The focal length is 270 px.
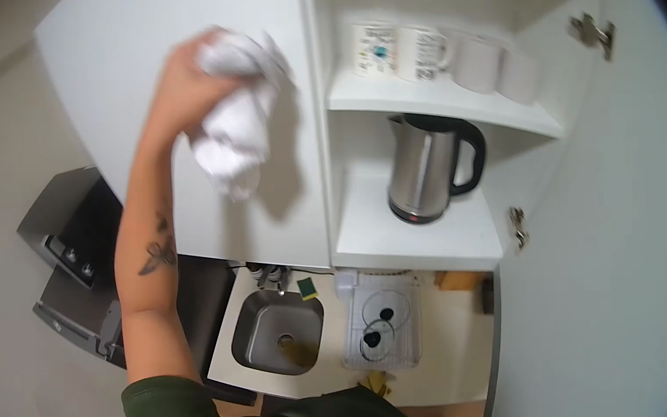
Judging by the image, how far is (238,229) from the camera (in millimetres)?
547

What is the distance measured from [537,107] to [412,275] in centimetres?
86.2

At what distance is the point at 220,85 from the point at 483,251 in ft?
2.173

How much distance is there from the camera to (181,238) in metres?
0.592

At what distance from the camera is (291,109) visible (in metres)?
0.335

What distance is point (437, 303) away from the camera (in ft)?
3.522

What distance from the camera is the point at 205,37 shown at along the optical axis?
180 millimetres

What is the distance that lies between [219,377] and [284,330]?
1.368 ft

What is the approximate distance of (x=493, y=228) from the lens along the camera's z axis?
0.610 metres

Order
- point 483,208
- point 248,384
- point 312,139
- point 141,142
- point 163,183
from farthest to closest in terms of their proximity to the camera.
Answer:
point 248,384 → point 483,208 → point 312,139 → point 163,183 → point 141,142

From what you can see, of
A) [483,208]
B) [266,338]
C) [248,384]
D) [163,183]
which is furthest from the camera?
[266,338]

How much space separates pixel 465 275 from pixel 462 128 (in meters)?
0.792

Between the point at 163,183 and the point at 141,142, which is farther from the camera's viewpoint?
the point at 163,183

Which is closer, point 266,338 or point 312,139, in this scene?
point 312,139

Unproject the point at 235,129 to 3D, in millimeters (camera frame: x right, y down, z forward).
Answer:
(-84, -70, 219)

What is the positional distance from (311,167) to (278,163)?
5.0 cm

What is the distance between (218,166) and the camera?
236 mm

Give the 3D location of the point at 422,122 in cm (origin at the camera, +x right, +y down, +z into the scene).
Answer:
(18.2, -17.4, 50.4)

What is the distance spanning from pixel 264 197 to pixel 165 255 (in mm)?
229

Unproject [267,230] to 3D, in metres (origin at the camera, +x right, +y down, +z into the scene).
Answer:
(-0.133, 0.045, 0.529)

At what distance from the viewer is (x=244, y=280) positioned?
1158 mm

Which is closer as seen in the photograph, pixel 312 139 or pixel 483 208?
pixel 312 139

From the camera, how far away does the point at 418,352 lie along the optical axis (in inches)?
36.83
